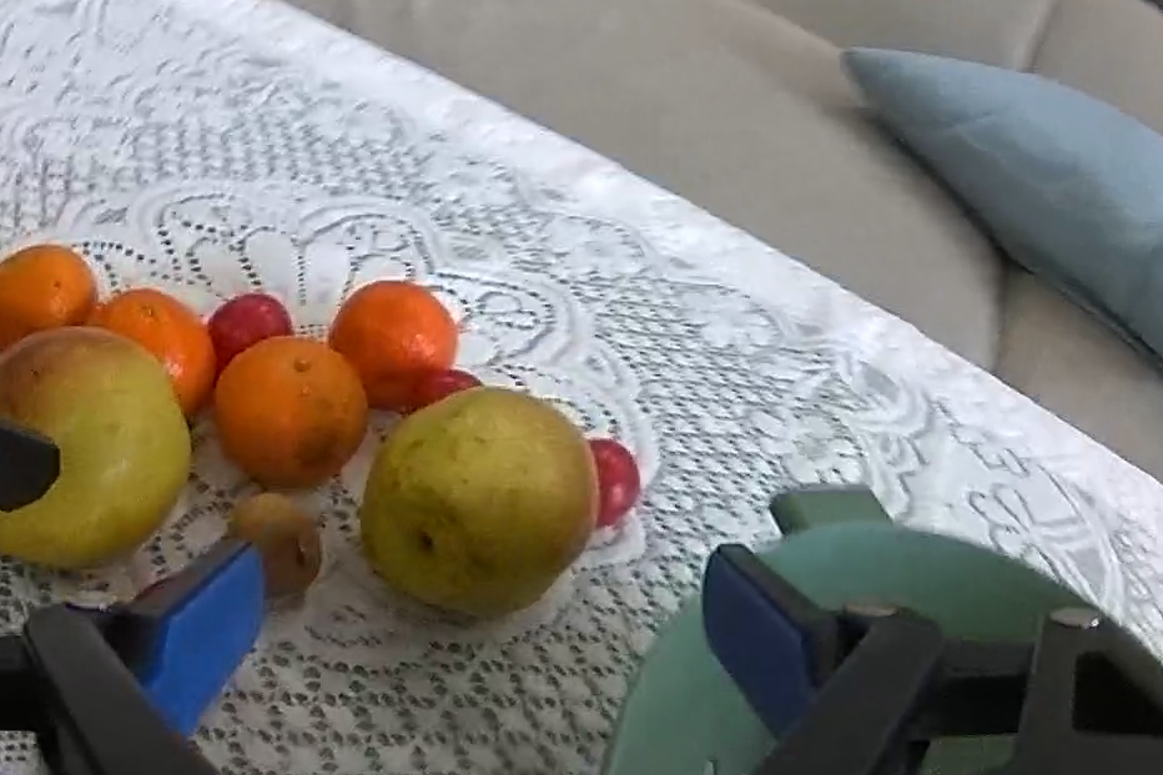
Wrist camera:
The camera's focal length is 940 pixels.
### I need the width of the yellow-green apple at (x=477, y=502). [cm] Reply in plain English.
The physical width of the yellow-green apple at (x=477, y=502) comes out to 5.9 cm.

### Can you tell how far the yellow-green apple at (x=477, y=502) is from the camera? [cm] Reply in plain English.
Seen from the camera, the yellow-green apple at (x=477, y=502) lies at a depth of 23.1 cm.

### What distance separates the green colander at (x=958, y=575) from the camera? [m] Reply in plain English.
The green colander at (x=958, y=575) appears at a camera distance of 0.216 m.

